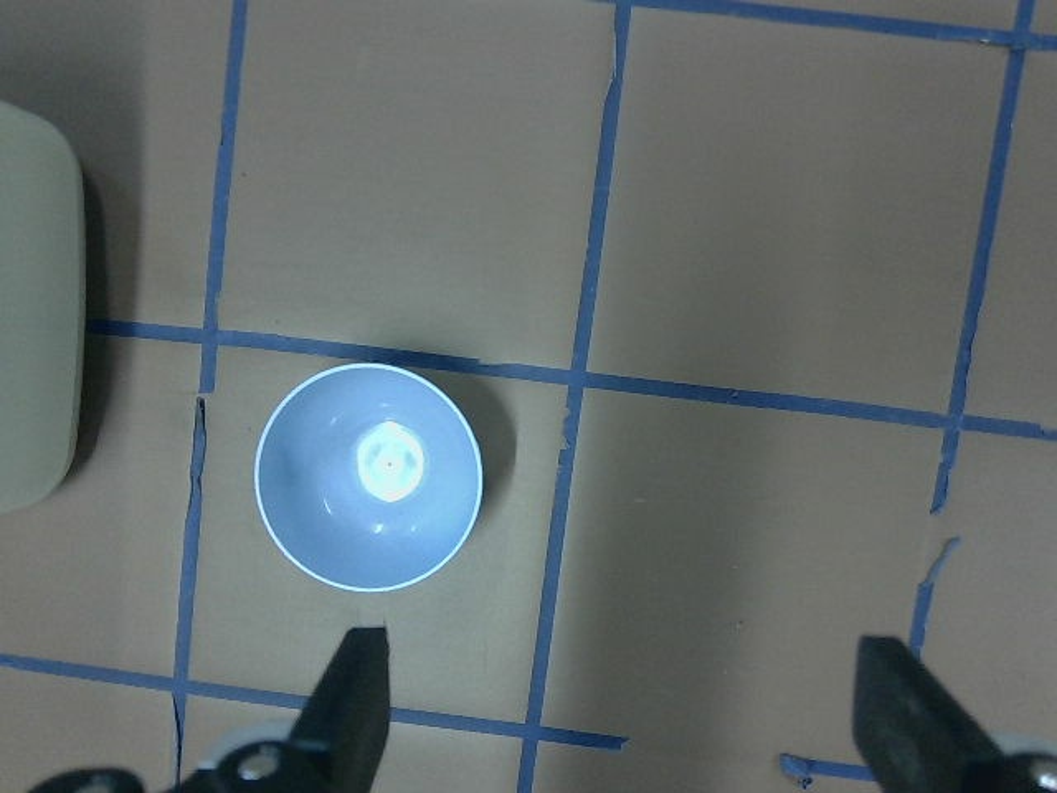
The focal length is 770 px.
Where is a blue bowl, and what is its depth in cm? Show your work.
Pixel: (369, 479)
Endpoints: (255, 477), (481, 477)
Apparent span = 481 − 255 = 226 px
Real span ≈ 13.4 cm
Depth = focal length × real span / apparent span = 770 × 13.4 / 226 = 45.7 cm
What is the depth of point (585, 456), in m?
0.501
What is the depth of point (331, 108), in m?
0.488
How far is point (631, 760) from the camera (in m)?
0.516
